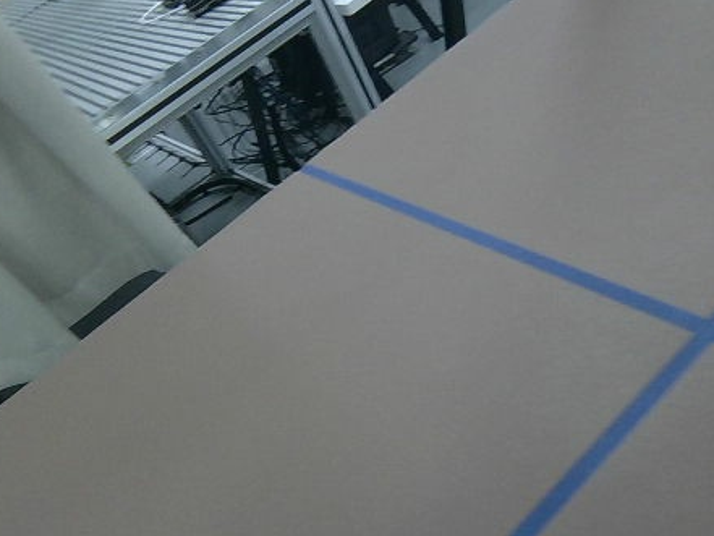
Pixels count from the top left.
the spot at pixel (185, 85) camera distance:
47in
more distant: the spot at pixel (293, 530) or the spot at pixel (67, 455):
the spot at pixel (67, 455)
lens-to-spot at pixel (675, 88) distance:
19in
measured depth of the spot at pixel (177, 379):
20in
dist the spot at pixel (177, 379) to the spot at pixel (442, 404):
8in
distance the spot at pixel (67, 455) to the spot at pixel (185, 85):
32in
